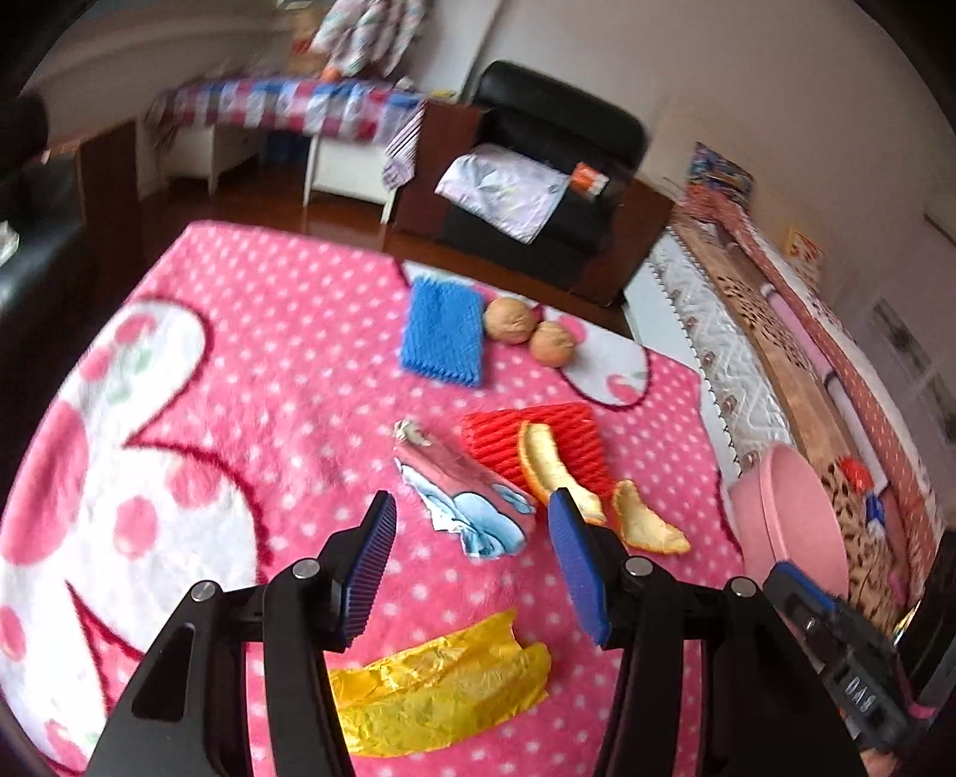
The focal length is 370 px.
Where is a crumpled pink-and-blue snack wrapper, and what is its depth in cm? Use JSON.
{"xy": [463, 493], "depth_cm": 15.8}
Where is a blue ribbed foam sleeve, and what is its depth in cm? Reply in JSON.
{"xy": [443, 335], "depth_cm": 24.3}
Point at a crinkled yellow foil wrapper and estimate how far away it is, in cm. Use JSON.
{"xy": [440, 688], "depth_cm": 11.2}
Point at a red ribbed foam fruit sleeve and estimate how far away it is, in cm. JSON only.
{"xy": [493, 439], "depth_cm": 20.1}
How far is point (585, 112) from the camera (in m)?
1.21
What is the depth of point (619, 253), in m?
1.21
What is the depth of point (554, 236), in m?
1.19
